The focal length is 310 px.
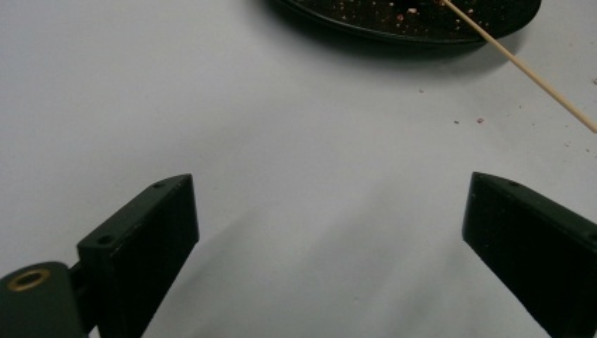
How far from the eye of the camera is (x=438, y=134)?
0.513ft

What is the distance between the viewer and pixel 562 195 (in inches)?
5.53

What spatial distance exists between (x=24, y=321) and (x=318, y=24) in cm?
20.4

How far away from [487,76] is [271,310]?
0.599 ft

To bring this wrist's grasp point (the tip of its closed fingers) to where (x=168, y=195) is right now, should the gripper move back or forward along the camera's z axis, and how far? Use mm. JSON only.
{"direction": "back", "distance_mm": 38}

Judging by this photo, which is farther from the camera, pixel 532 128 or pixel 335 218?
pixel 532 128

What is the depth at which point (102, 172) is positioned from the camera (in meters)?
0.129

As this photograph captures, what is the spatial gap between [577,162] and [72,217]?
23.2 centimetres

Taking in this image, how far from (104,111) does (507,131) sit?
0.674 ft

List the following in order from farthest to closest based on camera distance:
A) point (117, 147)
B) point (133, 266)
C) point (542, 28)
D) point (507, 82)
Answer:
1. point (542, 28)
2. point (507, 82)
3. point (117, 147)
4. point (133, 266)

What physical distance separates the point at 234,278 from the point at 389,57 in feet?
0.512

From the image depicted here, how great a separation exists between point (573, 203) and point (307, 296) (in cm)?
12.8

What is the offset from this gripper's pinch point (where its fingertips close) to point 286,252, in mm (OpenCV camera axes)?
(-14, 25, 4)

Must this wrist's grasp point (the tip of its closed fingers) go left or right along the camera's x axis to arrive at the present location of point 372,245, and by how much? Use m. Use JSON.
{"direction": "right", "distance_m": 0.020}

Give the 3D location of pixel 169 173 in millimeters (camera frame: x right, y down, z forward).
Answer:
(-56, 2, 131)

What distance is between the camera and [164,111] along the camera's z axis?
150 mm

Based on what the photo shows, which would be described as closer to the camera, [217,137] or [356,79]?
[217,137]

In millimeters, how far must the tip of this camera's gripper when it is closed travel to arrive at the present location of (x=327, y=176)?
24

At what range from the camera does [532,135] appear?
16.1 cm

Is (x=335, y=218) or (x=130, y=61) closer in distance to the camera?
(x=335, y=218)

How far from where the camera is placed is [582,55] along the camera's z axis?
20.5cm

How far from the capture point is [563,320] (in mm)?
64

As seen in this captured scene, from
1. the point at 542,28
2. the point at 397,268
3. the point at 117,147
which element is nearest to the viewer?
the point at 397,268

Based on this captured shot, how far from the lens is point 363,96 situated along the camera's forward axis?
16.7 centimetres

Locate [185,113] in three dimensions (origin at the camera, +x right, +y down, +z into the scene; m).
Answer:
(-0.056, -0.028, 0.151)

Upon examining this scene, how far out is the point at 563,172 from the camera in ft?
0.485

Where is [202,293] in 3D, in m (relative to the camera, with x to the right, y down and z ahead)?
(-0.034, 0.044, 0.107)
